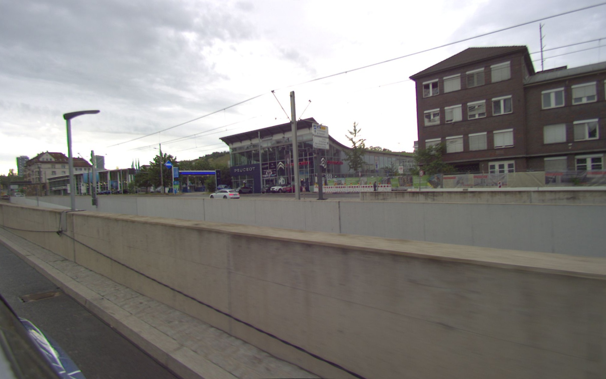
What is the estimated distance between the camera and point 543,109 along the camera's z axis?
1391 inches

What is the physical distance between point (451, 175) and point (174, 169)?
62.6 metres

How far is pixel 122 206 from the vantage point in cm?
2879

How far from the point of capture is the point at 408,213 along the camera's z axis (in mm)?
11284

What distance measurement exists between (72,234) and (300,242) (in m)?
9.80

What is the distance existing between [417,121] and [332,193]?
15.3 meters

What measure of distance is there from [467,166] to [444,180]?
6935 millimetres

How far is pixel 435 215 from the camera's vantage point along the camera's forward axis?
10.7 m

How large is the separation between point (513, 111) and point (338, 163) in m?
29.3

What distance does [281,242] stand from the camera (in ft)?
50.9

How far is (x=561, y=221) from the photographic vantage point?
8.52 m

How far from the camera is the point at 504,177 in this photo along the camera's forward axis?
34.6m

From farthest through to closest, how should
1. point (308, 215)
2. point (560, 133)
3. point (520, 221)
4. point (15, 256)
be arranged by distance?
point (560, 133) → point (308, 215) → point (520, 221) → point (15, 256)

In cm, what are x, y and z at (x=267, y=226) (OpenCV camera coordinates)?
(-156, 190, 1612)

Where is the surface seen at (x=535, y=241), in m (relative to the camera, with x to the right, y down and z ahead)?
(6.72, 1.45, 8.91)

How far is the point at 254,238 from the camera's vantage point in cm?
1681

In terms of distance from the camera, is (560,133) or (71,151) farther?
(560,133)

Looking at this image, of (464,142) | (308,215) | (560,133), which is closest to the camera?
(308,215)

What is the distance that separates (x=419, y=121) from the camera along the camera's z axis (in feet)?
142

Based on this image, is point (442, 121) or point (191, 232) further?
point (442, 121)

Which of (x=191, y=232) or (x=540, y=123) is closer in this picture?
(x=191, y=232)

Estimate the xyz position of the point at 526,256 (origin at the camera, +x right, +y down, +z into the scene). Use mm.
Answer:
(6573, 1900, 9049)

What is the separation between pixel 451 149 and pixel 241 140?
40.6 meters
